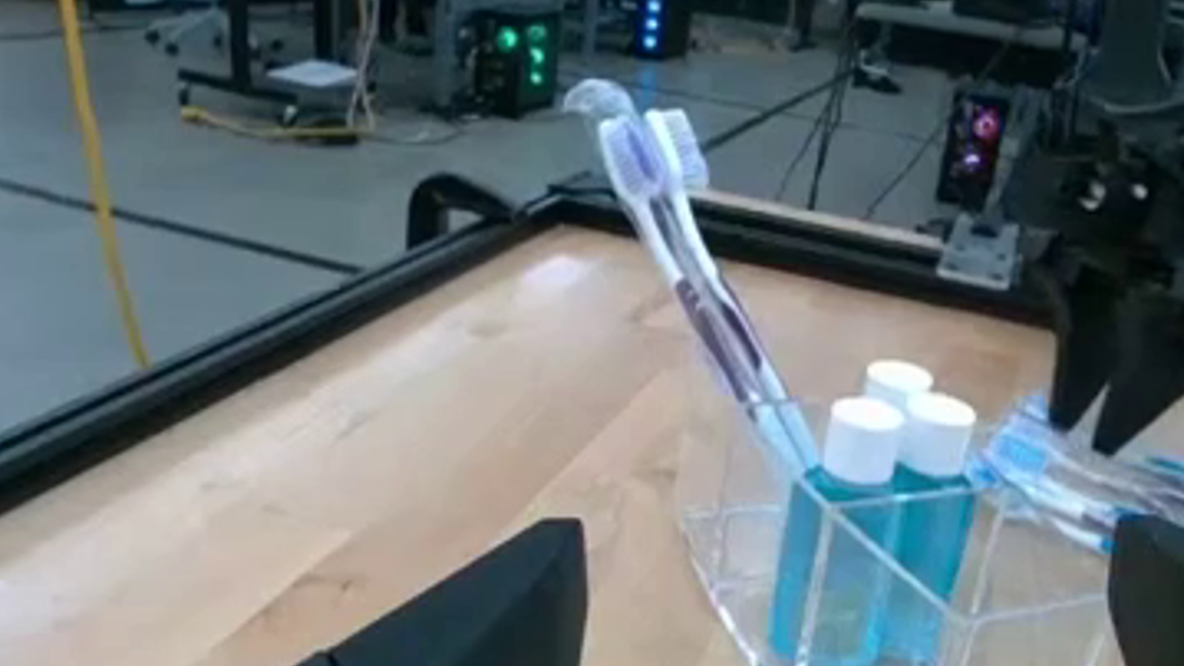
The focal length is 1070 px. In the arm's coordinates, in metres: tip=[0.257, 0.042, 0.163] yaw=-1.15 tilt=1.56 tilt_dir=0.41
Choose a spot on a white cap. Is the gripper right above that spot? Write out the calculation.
White cap: pixel (862, 436)
Where the gripper would land: below the picture
Error right in the picture ≈ 0.036 m
Error up in the picture ≈ 0.202 m
Picture right, in the arm's axes = (cos(yaw), sin(yaw)) = (cos(-1.15), sin(-1.15)) = (0.408, -0.913)
Picture up, in the arm's axes = (-sin(yaw), cos(yaw)) = (0.913, 0.408)
Move = error right × picture right + error up × picture up = 0.036 × (0.408, -0.913) + 0.202 × (0.913, 0.408) = (0.199, 0.050) m
New position = tip + move = (0.257, 0.042) + (0.199, 0.050) = (0.456, 0.092) m
Distance to move = √(0.199² + 0.050²) = 0.205 m
Lined up (within 0.02 m)? 0.205 ≥ 0.02, so no
